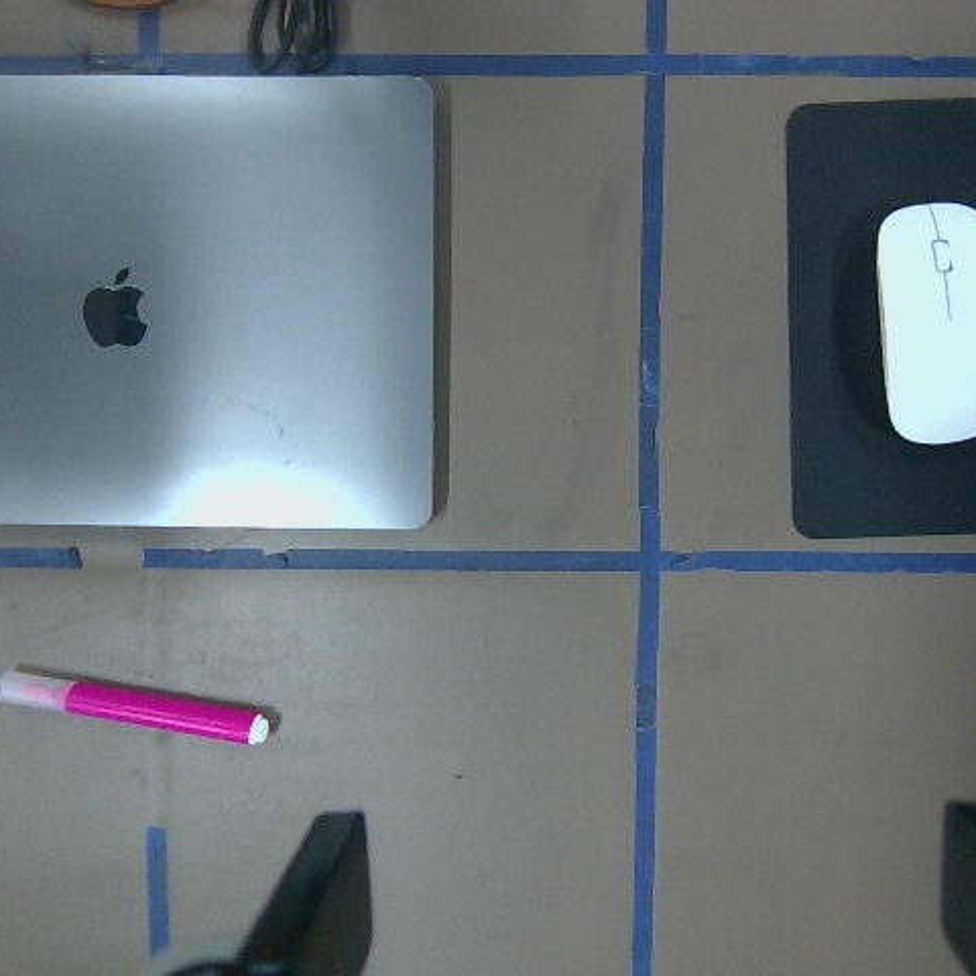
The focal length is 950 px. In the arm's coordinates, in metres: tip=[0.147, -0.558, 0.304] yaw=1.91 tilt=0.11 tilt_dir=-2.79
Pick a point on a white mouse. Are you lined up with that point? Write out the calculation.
White mouse: at (944, 303)
Going straight down, the gripper lands at: (608, 603)
Gap right in the image ≈ 0.158 m
Gap up in the image ≈ 0.138 m
Image right, in the arm's axes = (cos(yaw), sin(yaw)) = (cos(1.91), sin(1.91)) = (-0.333, 0.943)
Image up, in the arm's axes = (-sin(yaw), cos(yaw)) = (-0.943, -0.333)
Move = gap right * image right + gap up * image up = 0.158 * (-0.333, 0.943) + 0.138 * (-0.943, -0.333) = (-0.183, 0.103) m
Goal = tip + move = (0.147, -0.558) + (-0.183, 0.103) = (-0.036, -0.455) m
Distance to move = sqrt((-0.183)^2 + 0.103^2) = 0.210 m
Lined up (within 0.02 m)? 0.210 >= 0.02, so no
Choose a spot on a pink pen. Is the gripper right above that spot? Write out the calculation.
Pink pen: at (112, 702)
Going straight down, the gripper lands at: (608, 603)
Gap right in the image ≈ -0.245 m
Gap up in the image ≈ -0.042 m
Image right, in the arm's axes = (cos(yaw), sin(yaw)) = (cos(1.91), sin(1.91)) = (-0.333, 0.943)
Image up, in the arm's axes = (-sin(yaw), cos(yaw)) = (-0.943, -0.333)
Move = gap right * image right + gap up * image up = -0.245 * (-0.333, 0.943) + (-0.042) * (-0.943, -0.333) = (0.121, -0.217) m
Goal = tip + move = (0.147, -0.558) + (0.121, -0.217) = (0.268, -0.775) m
Distance to move = sqrt(0.121^2 + (-0.217)^2) = 0.248 m
Lined up (within 0.02 m)? 0.248 >= 0.02, so no
